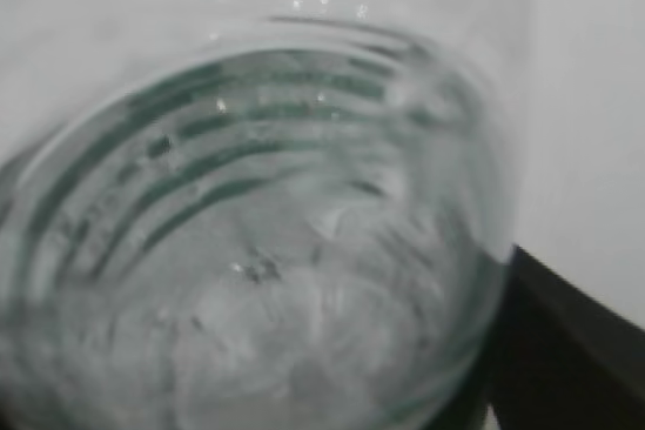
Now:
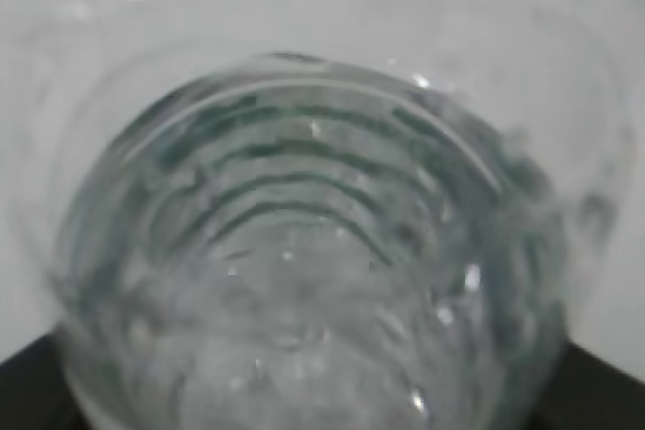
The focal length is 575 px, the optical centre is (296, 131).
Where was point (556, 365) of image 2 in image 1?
on the gripper
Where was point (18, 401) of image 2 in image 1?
on the gripper
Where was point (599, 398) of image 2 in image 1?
on the gripper
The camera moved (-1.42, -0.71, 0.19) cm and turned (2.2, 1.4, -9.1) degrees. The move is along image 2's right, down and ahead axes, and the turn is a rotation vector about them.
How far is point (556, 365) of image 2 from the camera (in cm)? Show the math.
Same point in image 1: it moves with the camera, so can't triangulate
Depth ≈ 7.3 cm
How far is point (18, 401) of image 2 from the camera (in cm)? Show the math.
Same point in image 1: it moves with the camera, so can't triangulate
Depth ≈ 6.5 cm
